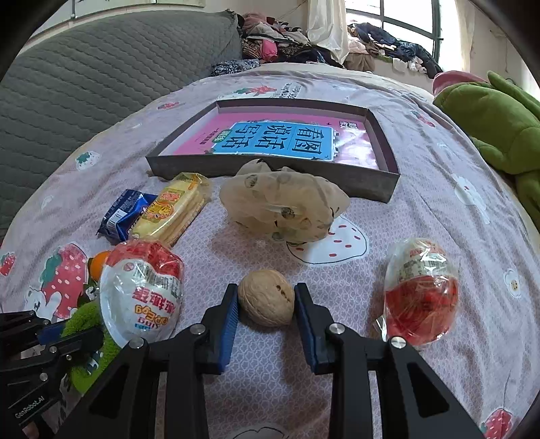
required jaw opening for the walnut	3.0 centimetres
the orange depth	12.5 centimetres
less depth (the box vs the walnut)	the walnut
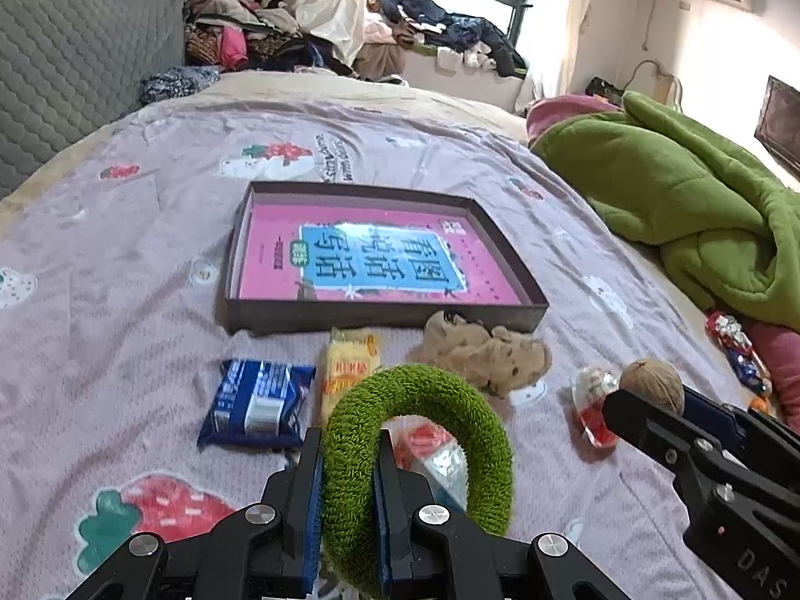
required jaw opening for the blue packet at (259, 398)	5.8 centimetres
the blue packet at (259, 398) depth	24.1 centimetres
